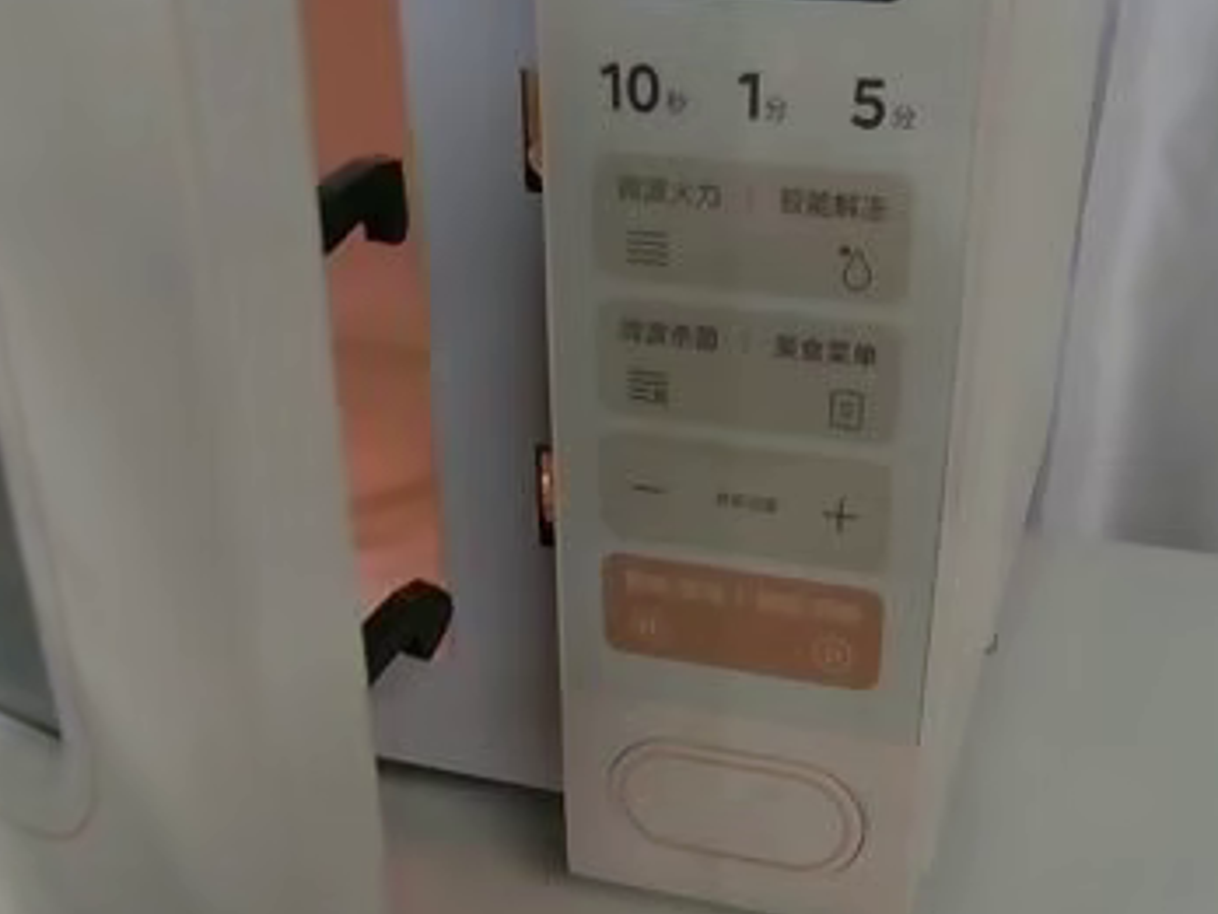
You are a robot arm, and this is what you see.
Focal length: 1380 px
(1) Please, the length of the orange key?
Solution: 58 mm
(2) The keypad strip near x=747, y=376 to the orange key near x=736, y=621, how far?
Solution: 52 mm
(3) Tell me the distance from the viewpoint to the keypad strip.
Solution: 257 mm
